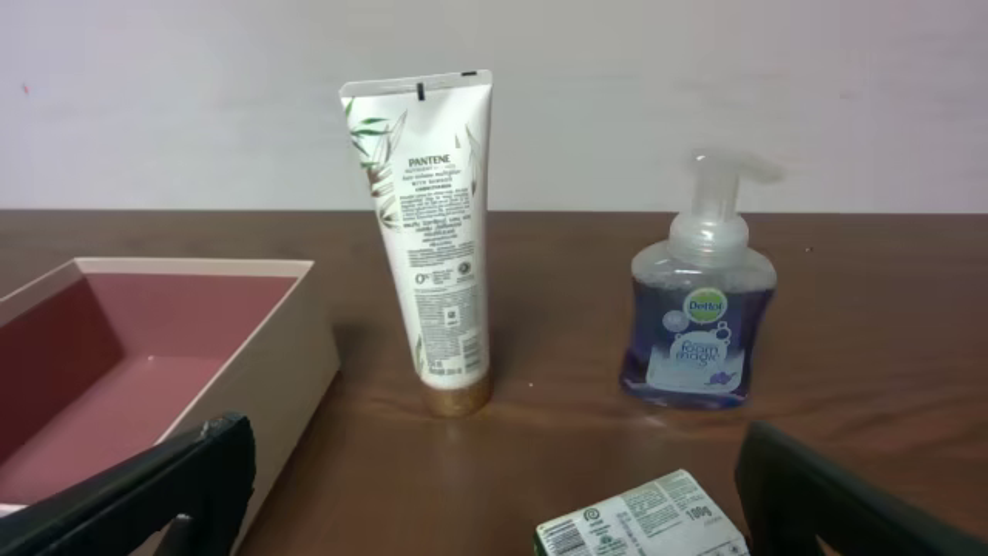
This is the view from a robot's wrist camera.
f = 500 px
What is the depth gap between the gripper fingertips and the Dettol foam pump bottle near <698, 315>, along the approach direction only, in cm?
18.1
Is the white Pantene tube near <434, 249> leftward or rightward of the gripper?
left
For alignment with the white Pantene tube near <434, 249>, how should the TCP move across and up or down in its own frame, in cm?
left 3.1, then down 2.9
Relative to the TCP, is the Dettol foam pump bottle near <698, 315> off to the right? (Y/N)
Y
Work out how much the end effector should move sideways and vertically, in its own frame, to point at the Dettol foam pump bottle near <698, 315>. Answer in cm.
right 11.9, then down 6.9
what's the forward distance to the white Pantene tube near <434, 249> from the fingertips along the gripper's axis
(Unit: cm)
18.2
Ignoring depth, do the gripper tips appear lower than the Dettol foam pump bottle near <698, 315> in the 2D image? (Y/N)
Y
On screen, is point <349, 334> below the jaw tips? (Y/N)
N
